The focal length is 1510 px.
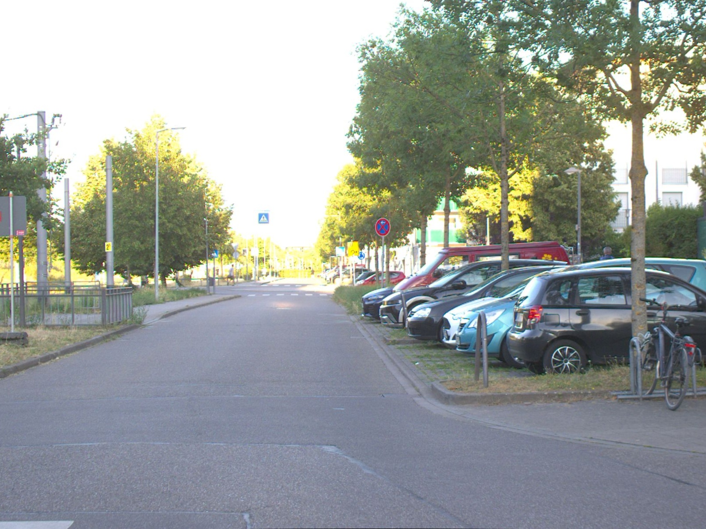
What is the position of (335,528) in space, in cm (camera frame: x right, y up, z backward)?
(-11, -159, -915)

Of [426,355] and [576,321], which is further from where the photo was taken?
[426,355]

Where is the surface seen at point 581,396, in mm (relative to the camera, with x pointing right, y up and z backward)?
(2621, -1501, -17296)

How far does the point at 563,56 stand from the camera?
17.3 m

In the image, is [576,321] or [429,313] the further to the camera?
[429,313]

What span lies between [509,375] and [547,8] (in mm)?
5702

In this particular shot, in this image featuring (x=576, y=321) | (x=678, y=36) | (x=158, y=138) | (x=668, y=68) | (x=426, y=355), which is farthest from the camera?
(x=158, y=138)

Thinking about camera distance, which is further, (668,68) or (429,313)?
(429,313)

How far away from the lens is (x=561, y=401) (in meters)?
17.2

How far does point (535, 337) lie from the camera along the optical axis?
20525 millimetres

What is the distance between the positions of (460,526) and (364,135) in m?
42.1

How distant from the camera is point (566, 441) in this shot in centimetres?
1426

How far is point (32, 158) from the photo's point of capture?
31.8 meters

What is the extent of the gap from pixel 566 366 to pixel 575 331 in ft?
1.58

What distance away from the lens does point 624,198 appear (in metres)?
79.1

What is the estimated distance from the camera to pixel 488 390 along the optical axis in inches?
718

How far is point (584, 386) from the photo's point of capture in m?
17.9

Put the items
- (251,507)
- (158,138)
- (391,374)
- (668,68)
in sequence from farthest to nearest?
(158,138), (391,374), (668,68), (251,507)

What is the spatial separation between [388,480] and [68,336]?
22.2m

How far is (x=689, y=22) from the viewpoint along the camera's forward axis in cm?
1688

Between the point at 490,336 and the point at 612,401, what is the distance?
18.2 feet

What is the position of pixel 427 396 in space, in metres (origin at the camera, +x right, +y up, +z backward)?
(0.95, -1.66, -19.16)

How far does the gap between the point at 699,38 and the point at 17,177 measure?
59.3ft
